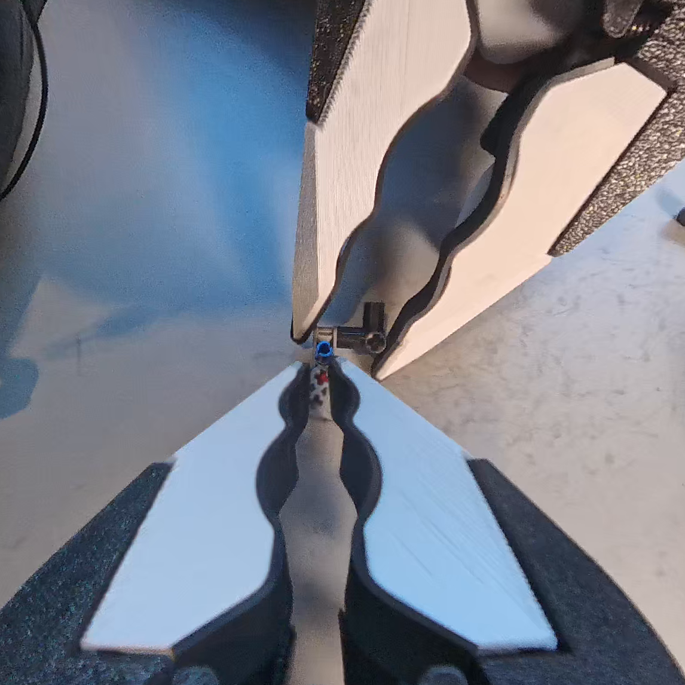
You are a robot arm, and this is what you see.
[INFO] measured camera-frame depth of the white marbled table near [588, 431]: 7 inches
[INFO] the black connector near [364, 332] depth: 6 inches
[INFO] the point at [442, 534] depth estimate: 3 inches
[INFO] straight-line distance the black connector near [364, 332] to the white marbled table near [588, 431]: 3 inches
